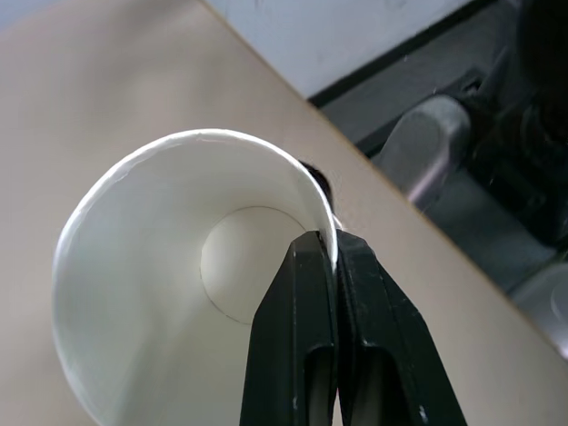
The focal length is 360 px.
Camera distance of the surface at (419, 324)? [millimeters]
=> I'd say 62 mm.
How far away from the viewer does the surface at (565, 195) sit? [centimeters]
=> That's 34.6 cm.
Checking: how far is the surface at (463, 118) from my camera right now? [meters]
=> Somewhere near 0.432 m.
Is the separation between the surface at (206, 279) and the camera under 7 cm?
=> nope
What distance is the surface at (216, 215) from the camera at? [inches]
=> Close to 5.6 in.
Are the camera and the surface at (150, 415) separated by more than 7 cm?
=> yep
